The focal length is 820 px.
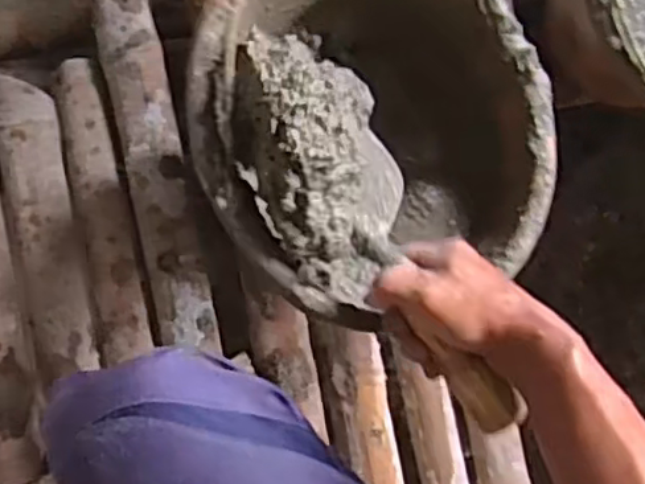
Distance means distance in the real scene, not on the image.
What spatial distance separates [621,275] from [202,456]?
233.8cm

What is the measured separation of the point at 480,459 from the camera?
30.21 inches

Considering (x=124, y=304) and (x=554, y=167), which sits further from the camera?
(x=124, y=304)

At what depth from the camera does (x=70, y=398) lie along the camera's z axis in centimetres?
48.5

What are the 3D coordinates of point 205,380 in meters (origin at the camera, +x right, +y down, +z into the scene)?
(-0.072, 0.085, 0.505)

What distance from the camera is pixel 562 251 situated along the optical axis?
2642 millimetres

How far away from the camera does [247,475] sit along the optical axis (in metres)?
0.455

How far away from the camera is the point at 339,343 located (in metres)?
0.760

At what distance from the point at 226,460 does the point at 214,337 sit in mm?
316

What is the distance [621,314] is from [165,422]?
231.9 centimetres

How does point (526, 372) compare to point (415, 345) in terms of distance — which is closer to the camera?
point (526, 372)

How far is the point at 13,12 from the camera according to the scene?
0.807 m

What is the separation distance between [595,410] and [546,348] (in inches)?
1.80

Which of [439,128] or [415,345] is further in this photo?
[439,128]

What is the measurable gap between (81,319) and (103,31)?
0.863ft

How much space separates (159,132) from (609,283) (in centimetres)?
212.8

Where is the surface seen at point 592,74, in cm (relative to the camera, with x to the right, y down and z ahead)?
(28.7, -17.7, 86.5)

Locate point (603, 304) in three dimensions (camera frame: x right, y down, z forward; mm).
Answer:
(899, 201, 2610)

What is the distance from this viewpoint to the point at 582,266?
262.8 cm

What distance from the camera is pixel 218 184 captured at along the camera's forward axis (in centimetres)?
55.6

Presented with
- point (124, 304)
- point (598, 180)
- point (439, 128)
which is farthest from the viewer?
point (598, 180)

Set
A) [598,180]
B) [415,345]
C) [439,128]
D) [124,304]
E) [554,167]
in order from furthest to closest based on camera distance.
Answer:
[598,180]
[124,304]
[439,128]
[554,167]
[415,345]

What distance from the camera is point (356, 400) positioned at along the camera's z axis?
75.2 centimetres
